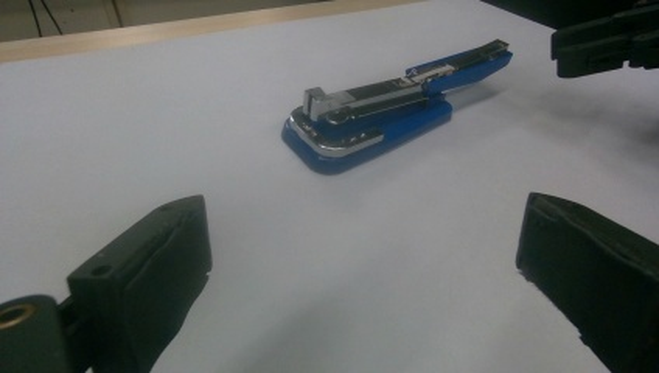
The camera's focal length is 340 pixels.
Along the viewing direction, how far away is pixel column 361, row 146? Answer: 8.5 inches
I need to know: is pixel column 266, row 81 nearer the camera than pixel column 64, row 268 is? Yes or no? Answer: no
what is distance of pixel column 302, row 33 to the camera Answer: 14.3 inches
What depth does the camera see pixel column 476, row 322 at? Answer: 6.0 inches
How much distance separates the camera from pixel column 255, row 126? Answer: 9.4 inches
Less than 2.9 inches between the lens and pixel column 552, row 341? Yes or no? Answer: no
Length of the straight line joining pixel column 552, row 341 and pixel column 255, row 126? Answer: 8.2 inches
